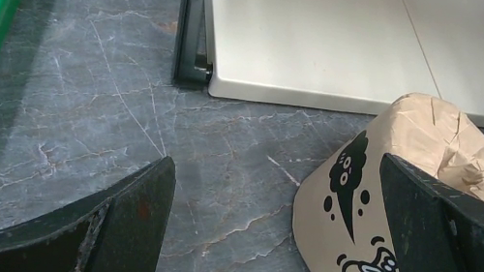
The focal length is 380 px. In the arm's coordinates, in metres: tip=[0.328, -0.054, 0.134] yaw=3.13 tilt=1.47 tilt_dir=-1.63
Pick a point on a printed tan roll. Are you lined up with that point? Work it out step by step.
Printed tan roll: at (373, 204)
Spot straight below the gripper: (204, 245)
Offset right in the picture ≈ 0.068 m
Offset up in the picture ≈ 0.005 m
Picture right, in the arm's axes = (cos(yaw), sin(yaw)) = (cos(3.13), sin(3.13)) = (-1.000, 0.012)
Picture up, in the arm's axes = (-sin(yaw), cos(yaw)) = (-0.012, -1.000)
Move = offset right * picture right + offset up * picture up = 0.068 * (-1.000, 0.012) + 0.005 * (-0.012, -1.000) = (-0.068, -0.004) m
Target = tip + move = (0.328, -0.054) + (-0.068, -0.004) = (0.260, -0.058) m
Distance to move = sqrt((-0.068)^2 + (-0.004)^2) = 0.068 m
Lined up (within 0.02 m)? 0.068 >= 0.02, so no
